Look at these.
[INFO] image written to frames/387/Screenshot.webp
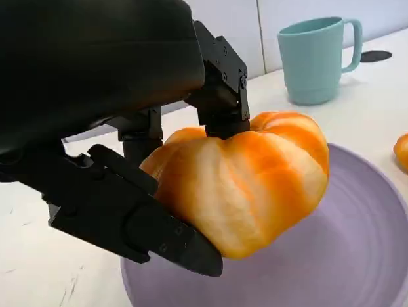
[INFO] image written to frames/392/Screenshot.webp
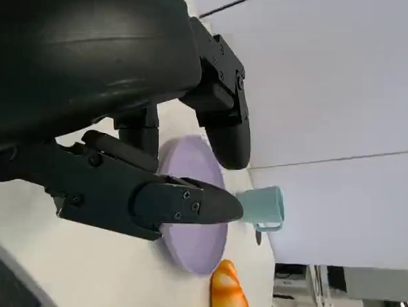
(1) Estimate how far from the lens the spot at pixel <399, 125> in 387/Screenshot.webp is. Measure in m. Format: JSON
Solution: {"result_m": 0.268}
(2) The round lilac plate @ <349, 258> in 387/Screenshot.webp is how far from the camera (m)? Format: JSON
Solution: {"result_m": 0.165}
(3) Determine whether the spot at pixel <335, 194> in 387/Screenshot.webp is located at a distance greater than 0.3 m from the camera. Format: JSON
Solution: {"result": false}
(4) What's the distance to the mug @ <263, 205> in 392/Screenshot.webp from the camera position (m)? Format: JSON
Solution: {"result_m": 0.554}
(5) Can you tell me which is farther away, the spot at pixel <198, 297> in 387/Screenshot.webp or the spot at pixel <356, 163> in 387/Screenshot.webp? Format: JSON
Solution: {"result": "spot at pixel <356, 163> in 387/Screenshot.webp"}
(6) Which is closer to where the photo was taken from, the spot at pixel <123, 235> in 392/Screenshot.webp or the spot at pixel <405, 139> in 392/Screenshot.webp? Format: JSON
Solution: {"result": "spot at pixel <123, 235> in 392/Screenshot.webp"}
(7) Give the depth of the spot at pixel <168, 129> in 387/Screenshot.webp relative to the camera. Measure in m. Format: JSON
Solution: {"result_m": 0.398}
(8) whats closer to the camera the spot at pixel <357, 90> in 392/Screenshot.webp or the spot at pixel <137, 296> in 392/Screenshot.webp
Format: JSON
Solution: {"result": "spot at pixel <137, 296> in 392/Screenshot.webp"}
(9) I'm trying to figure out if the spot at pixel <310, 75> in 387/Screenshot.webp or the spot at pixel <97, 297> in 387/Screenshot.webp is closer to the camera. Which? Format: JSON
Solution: {"result": "spot at pixel <97, 297> in 387/Screenshot.webp"}
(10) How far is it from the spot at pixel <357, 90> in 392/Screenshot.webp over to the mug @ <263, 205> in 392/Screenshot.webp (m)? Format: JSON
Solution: {"result_m": 0.297}
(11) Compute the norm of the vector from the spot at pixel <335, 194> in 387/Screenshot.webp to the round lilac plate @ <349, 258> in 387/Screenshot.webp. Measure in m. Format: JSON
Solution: {"result_m": 0.057}
